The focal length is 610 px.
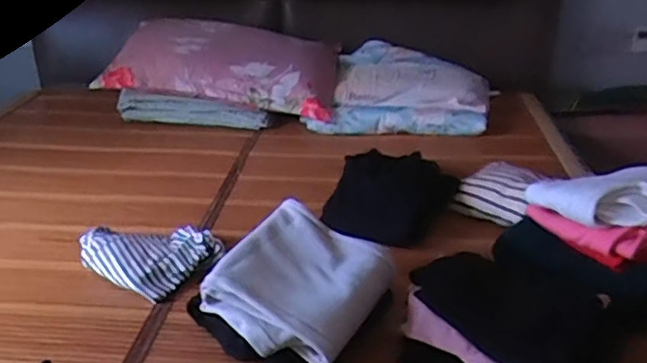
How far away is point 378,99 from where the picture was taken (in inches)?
70.62

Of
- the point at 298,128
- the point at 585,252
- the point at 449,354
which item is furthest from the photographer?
the point at 298,128

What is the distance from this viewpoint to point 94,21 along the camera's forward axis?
91.02 inches

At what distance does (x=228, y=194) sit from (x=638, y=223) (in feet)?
2.89

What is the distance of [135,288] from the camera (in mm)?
1101

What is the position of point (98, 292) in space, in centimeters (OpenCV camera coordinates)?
(-41.0, 20.2, 110.7)

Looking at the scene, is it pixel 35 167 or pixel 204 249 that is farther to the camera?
pixel 35 167

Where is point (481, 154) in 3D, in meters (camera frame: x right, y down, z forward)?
(0.411, -0.071, 1.589)

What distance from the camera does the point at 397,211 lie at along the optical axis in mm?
1366

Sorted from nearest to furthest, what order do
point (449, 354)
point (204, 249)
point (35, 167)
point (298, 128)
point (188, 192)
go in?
point (449, 354) → point (204, 249) → point (188, 192) → point (35, 167) → point (298, 128)

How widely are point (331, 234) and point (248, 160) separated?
68.9 cm

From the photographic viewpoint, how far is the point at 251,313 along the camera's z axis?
872 mm

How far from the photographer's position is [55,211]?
1421 millimetres

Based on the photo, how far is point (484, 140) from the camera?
159.7 centimetres

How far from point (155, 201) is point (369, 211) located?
50.0 centimetres

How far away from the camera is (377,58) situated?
1.99 metres

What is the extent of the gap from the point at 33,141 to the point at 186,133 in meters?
0.44

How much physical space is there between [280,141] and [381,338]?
2.921 feet

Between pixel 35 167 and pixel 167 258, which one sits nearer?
pixel 167 258

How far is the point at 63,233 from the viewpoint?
1314 millimetres

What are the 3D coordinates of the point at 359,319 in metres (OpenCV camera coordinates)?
(0.053, 0.202, 0.889)

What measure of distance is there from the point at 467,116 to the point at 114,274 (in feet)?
3.35

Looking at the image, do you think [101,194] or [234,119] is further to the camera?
[234,119]
